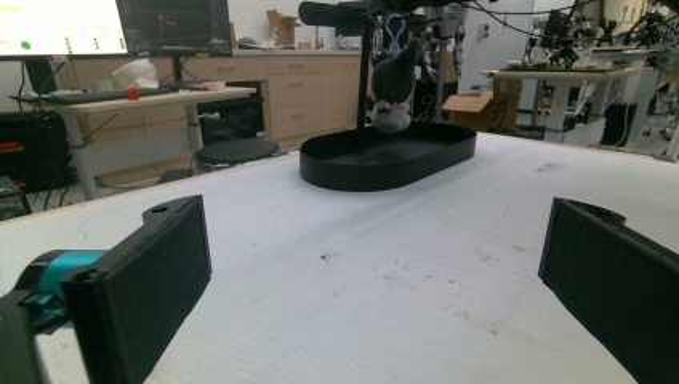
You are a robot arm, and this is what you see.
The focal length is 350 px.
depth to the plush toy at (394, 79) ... 47.6 cm
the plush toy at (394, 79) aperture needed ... 6.0 cm
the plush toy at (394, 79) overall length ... 10.7 cm
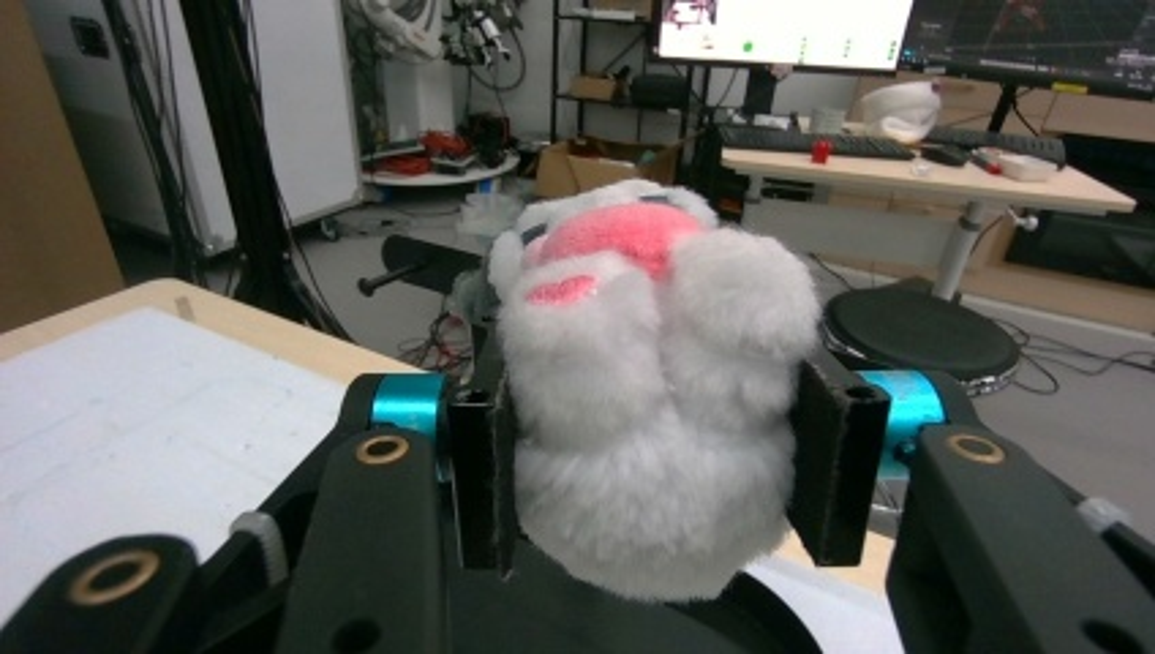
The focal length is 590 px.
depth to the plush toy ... 8.7 cm
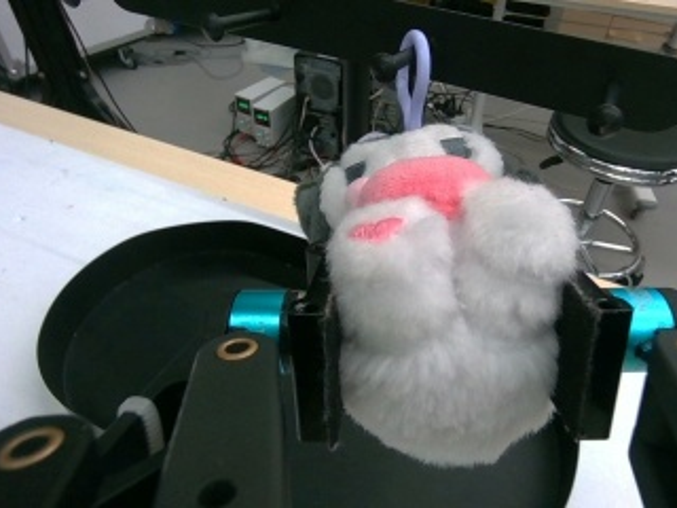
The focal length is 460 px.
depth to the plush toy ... 8.6 cm
